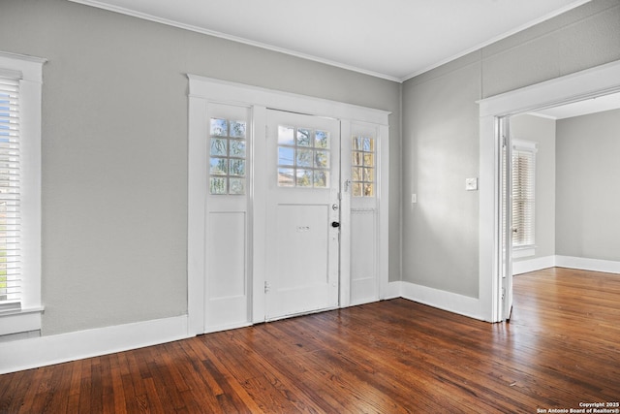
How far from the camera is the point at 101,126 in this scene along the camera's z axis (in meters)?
2.86

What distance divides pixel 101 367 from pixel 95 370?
49 millimetres

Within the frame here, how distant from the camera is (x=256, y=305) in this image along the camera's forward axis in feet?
11.6

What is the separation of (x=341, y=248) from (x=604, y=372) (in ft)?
7.81

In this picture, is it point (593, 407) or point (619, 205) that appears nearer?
point (593, 407)

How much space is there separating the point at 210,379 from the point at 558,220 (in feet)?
22.7

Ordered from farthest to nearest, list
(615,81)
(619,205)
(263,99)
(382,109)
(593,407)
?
1. (619,205)
2. (382,109)
3. (263,99)
4. (615,81)
5. (593,407)

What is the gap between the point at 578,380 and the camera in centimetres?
236

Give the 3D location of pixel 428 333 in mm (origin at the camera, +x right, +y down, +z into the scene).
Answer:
(1066, 1131, 3301)

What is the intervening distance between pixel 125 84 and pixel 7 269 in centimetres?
160

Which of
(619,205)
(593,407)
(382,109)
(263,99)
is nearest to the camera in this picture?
(593,407)

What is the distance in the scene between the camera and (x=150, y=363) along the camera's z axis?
2695 mm

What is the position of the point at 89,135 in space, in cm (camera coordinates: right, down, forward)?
(-169, -55, 281)

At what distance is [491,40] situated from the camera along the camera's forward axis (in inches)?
138

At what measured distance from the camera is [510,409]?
2.03 m

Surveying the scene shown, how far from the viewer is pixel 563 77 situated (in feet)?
9.84

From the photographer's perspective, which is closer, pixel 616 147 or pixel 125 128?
pixel 125 128

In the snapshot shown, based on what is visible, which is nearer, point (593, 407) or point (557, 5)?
point (593, 407)

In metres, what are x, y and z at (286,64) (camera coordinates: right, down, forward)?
(-0.24, -1.45, 3.73)

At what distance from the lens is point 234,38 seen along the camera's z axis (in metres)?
3.42

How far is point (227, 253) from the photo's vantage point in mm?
3422

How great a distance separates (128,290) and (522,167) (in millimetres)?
6313

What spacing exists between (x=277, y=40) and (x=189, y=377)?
2.96 m
